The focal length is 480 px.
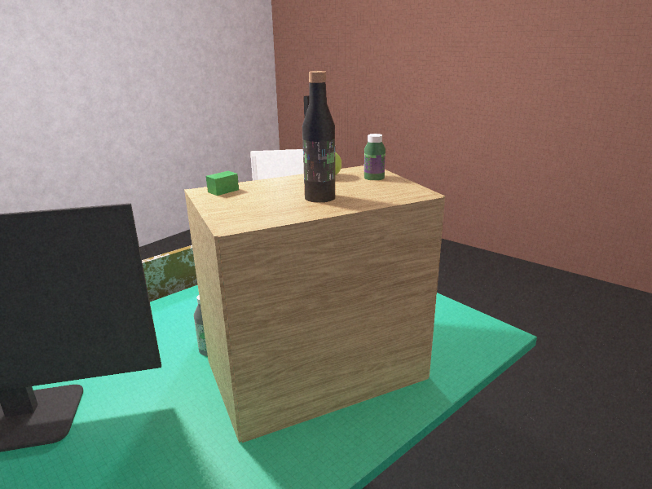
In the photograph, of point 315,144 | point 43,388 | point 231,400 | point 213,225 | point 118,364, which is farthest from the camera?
point 43,388

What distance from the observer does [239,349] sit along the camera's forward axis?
0.854m

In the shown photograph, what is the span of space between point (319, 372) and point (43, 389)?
2.080 feet

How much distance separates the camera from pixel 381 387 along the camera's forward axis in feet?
3.422

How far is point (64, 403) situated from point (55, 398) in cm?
3.3

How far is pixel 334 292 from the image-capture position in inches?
35.31

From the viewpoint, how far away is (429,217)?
92.6 centimetres

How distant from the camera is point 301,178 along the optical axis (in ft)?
3.467

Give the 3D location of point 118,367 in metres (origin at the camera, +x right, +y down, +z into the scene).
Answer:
(-0.430, 0.256, 0.997)

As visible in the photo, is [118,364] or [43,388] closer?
[118,364]

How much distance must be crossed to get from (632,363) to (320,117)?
237.4cm

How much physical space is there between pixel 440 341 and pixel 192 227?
2.232 ft

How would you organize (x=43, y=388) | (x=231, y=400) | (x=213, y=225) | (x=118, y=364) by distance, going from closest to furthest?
1. (x=213, y=225)
2. (x=231, y=400)
3. (x=118, y=364)
4. (x=43, y=388)

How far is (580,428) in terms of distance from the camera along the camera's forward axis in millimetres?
2046

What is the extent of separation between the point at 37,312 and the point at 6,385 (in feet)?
0.600

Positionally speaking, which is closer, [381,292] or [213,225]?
[213,225]

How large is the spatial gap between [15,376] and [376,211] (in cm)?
78.4

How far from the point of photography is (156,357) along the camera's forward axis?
100.7 cm

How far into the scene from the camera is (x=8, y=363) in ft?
3.085

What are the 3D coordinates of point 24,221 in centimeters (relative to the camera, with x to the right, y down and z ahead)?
(-53.0, -4.1, 84.3)

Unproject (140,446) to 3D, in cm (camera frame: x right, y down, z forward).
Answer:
(-36.0, 39.1, 93.2)

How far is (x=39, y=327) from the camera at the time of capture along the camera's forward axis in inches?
36.43
